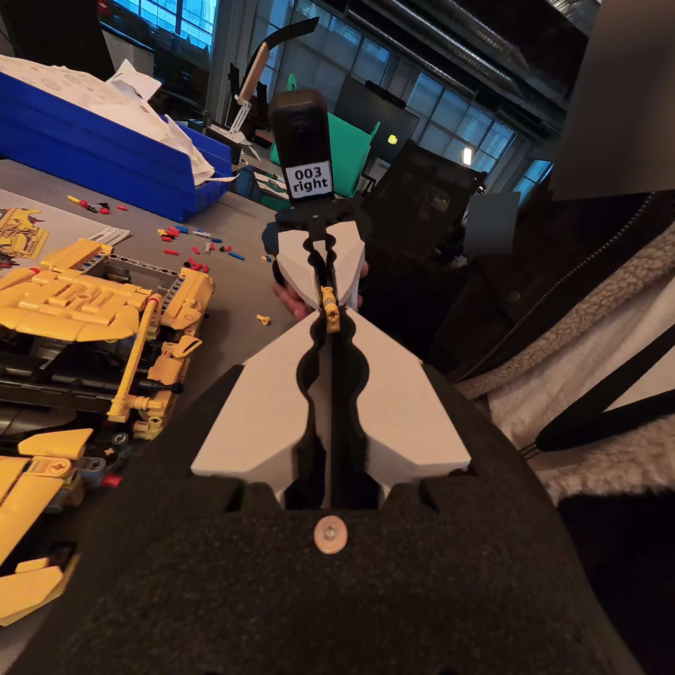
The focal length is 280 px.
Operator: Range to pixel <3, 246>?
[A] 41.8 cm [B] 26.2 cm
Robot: B
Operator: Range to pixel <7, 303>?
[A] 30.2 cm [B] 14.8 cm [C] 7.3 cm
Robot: B
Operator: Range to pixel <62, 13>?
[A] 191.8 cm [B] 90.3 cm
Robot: B
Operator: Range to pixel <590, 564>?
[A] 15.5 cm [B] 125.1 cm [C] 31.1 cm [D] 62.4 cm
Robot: A
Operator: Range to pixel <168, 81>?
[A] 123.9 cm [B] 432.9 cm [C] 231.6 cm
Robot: B
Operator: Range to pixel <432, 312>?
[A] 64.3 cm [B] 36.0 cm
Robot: B
